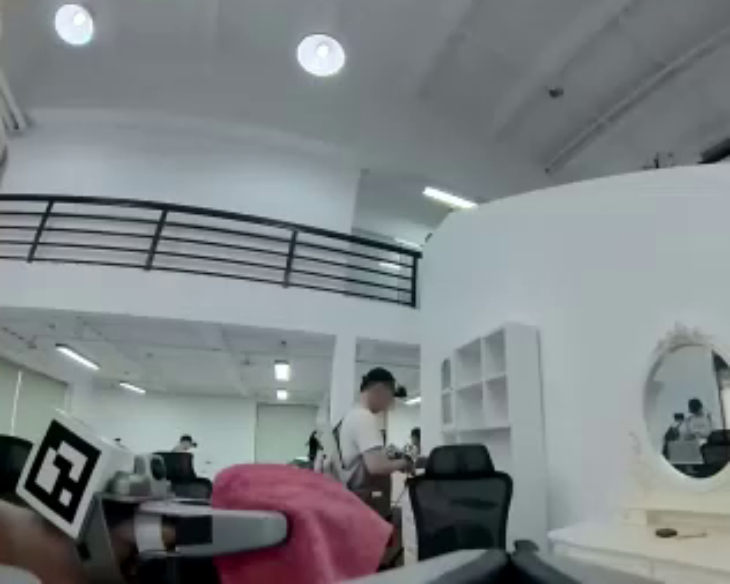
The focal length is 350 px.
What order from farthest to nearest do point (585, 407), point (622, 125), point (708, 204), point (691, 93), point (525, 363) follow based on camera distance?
point (622, 125)
point (691, 93)
point (525, 363)
point (585, 407)
point (708, 204)

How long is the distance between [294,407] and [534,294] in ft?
17.402

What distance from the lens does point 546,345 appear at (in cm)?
201.7

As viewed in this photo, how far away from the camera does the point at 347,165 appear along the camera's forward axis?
5424mm

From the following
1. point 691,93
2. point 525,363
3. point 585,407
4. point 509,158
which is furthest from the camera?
point 509,158

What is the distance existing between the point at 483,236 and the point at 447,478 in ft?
7.499

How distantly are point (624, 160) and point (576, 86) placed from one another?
4.895ft

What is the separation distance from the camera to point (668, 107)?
3842 millimetres

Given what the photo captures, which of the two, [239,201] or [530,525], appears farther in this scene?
[239,201]

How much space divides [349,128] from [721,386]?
542.8 centimetres

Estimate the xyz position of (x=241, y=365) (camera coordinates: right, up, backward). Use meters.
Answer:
(-1.887, -1.033, -5.480)

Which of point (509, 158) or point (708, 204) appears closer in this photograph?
point (708, 204)

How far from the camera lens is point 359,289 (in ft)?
14.919

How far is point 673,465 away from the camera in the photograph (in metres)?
0.951

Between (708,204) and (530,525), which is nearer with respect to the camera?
(708,204)

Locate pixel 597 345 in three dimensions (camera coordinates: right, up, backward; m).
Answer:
(1.234, -0.246, -1.589)

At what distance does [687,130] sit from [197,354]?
8.113m

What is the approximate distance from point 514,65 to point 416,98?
4.832 feet

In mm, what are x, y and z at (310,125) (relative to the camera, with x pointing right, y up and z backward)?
(-850, 2330, -5222)

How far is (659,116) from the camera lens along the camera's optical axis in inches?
158.46

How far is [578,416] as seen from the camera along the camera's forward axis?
1.601m

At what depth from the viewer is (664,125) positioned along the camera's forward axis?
4.086 metres

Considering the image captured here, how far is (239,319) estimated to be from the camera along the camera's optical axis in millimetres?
4124
